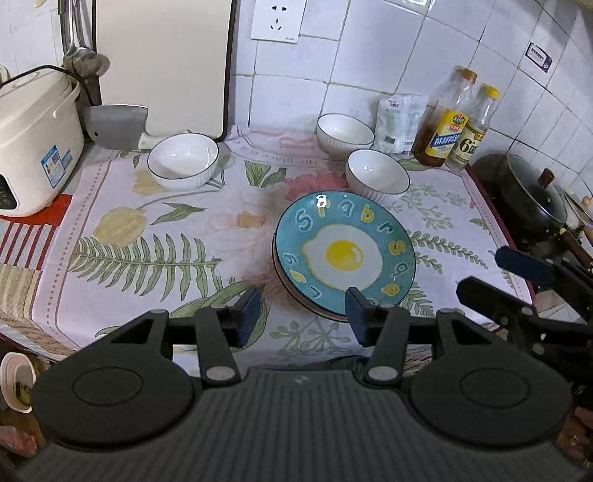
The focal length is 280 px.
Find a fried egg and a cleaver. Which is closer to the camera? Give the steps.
Fried egg: at (343, 256), depth ≈ 39.3 cm
Cleaver: at (114, 126), depth ≈ 44.0 cm
Compare the depths: 39.3 < 44.0
Closer to the camera: fried egg
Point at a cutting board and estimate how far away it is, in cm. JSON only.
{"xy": [167, 50], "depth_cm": 37.4}
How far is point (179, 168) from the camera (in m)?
0.455
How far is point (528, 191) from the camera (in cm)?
50.9
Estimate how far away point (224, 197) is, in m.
0.446
